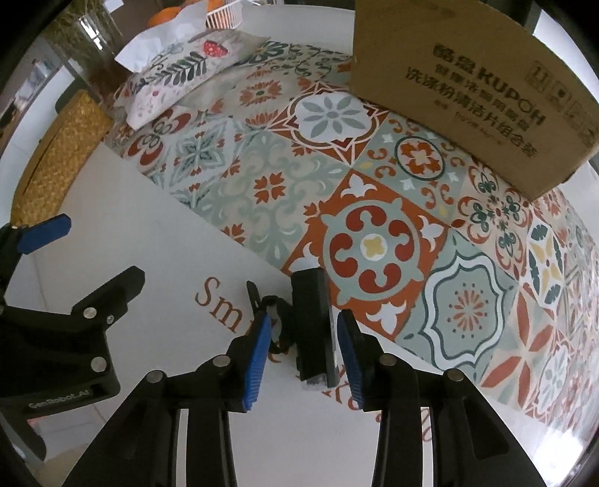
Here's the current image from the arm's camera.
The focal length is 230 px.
the patterned runner located at [374, 244] to the white table located at [150, 232] dist - 19.4 cm
viewer distance to the patterned runner located at [374, 244] - 15.8 cm
real distance the point at [259, 235] to the point at [218, 171] - 7.6 cm
the point at [353, 201] camera range - 16.8 cm
